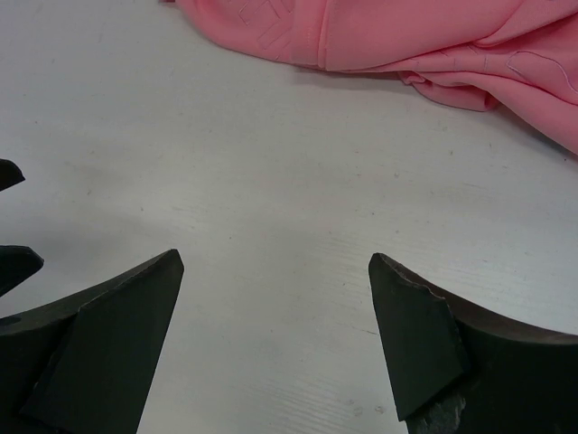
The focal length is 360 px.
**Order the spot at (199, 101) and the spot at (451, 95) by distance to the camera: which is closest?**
spot at (451, 95)

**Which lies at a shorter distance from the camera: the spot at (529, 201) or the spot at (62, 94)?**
spot at (529, 201)

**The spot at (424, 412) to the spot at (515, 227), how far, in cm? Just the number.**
22.3

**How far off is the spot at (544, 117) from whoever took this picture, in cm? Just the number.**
25.4

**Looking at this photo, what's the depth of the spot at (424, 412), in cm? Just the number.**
9.3

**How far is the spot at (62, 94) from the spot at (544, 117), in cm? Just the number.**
47.3

